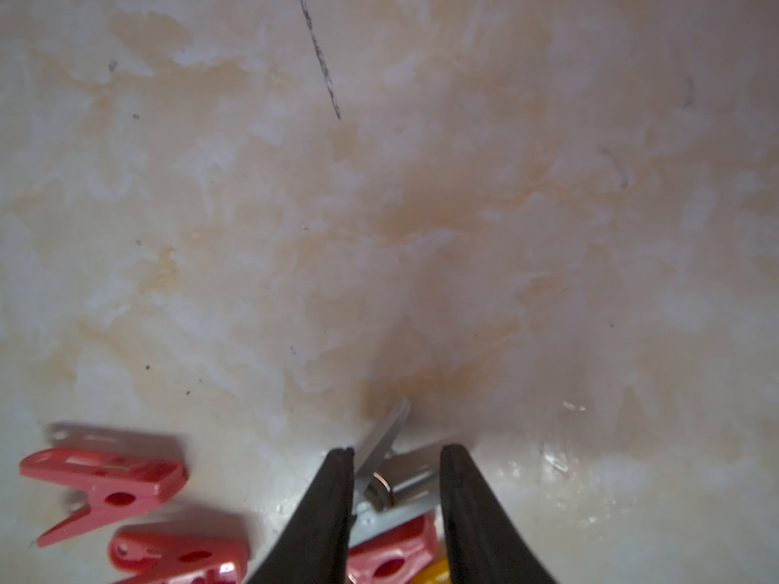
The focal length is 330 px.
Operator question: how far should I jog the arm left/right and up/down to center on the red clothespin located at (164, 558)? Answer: Left: 8.5 centimeters, then down: 4.3 centimeters.
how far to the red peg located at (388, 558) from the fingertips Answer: Approximately 3.4 centimeters.
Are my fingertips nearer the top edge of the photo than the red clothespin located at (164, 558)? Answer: Yes.
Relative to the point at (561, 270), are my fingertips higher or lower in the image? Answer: Lower.
